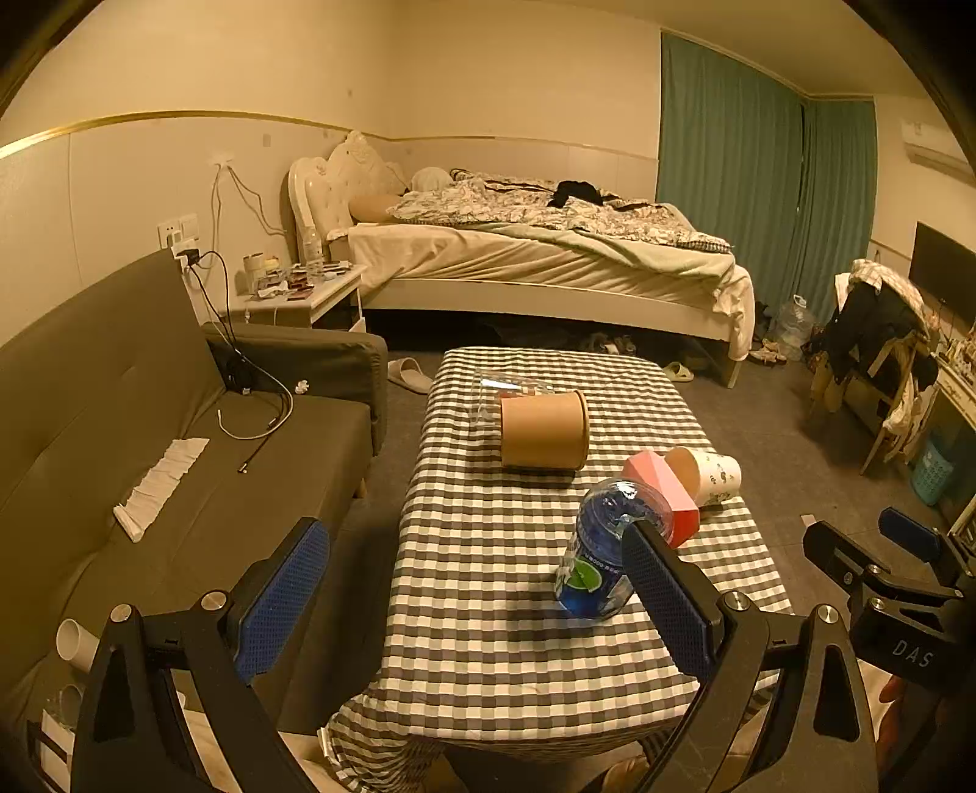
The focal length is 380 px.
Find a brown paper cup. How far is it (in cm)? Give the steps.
Position in the image: (543, 430)
Opposite edges: (501, 431), (589, 429)
Span in pixels = √((589 − 501)² + (431 − 429)²) = 88 px
Real span ≈ 8.8 cm
Depth = focal length × real span ÷ span in pixels = 380 × 8.8 ÷ 88 = 38.0 cm
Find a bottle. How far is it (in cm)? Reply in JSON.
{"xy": [595, 587], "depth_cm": 24.2}
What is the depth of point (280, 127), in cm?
105.1
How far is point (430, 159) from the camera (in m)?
2.354
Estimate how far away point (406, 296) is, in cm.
150.2
